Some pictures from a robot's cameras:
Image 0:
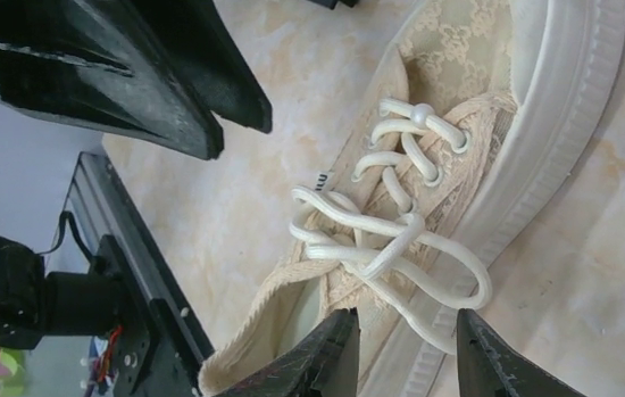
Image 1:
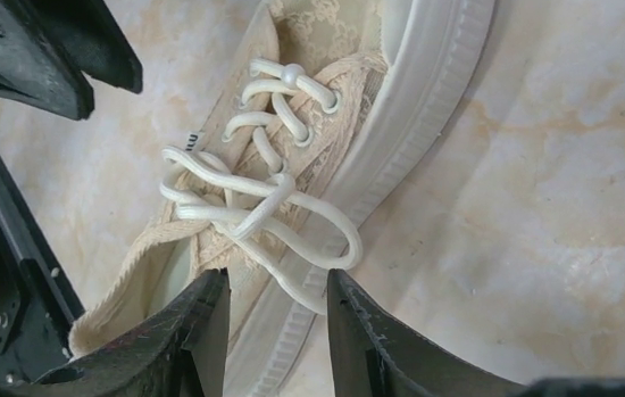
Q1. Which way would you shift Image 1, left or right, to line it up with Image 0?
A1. Right

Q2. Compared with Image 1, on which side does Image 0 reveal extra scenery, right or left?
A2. Left

